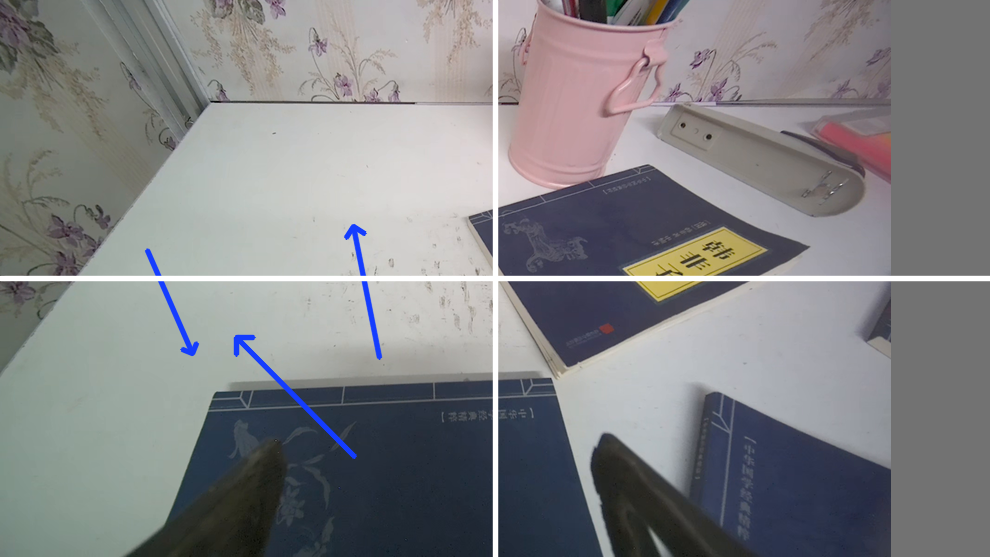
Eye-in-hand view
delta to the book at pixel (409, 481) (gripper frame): Left by 2 centimetres, then down by 6 centimetres, then forward by 3 centimetres
